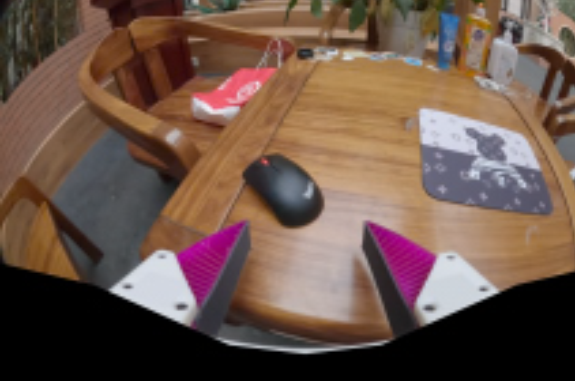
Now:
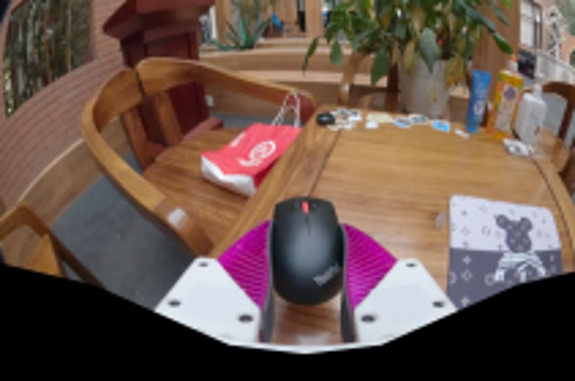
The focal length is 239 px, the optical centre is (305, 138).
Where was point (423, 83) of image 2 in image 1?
[399, 31]
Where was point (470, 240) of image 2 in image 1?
[440, 141]
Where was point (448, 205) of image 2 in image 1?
[417, 114]
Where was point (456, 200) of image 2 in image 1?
[425, 111]
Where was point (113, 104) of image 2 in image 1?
[107, 61]
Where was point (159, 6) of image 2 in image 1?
out of view
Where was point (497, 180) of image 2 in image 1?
[466, 104]
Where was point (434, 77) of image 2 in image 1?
[410, 26]
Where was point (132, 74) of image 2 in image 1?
[124, 33]
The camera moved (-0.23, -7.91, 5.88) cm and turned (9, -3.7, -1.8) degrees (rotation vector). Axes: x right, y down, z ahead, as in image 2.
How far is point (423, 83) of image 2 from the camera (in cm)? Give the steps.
Same point in image 1: (399, 31)
Lens distortion: too large to triangulate
Depth ≈ 89.4 cm
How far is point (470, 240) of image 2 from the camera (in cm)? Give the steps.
Same point in image 1: (440, 141)
Lens distortion: too large to triangulate
Depth ≈ 24.3 cm
